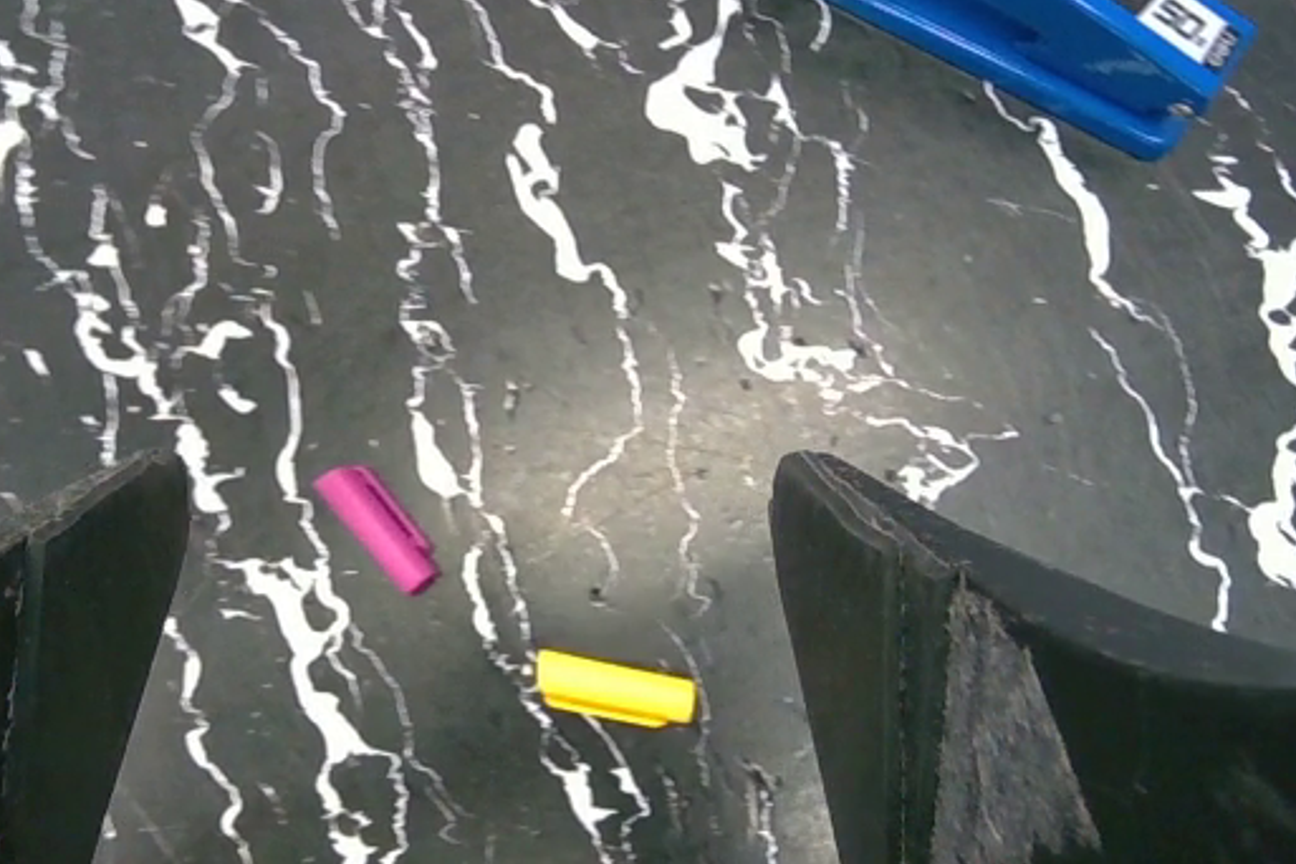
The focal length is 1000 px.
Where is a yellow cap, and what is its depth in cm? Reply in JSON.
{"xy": [589, 688], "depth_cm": 26.2}
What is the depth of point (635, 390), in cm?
28.6
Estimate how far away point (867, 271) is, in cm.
28.3
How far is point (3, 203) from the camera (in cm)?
32.6
